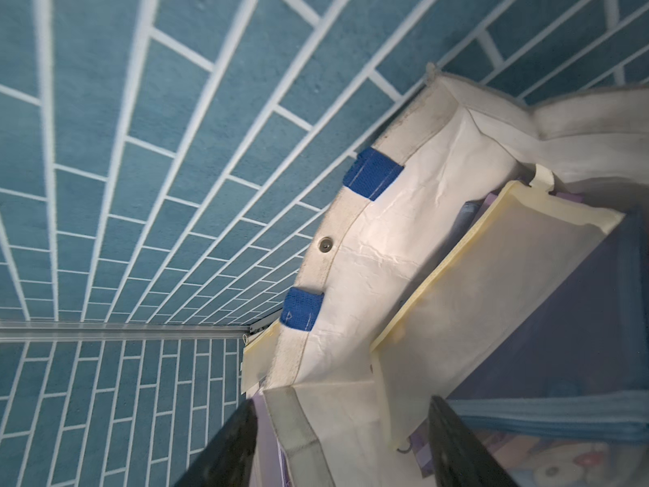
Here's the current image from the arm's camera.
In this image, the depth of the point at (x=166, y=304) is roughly 58.7 cm.
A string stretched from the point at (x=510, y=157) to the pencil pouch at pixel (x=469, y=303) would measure 12.5 cm.
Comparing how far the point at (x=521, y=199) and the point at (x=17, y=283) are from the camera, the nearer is the point at (x=521, y=199).
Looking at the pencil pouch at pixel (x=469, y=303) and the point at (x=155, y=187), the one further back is the point at (x=155, y=187).
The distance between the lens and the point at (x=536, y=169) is 21.8 cm.
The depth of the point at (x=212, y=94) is 19.8 cm.
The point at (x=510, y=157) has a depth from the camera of 23.7 cm.
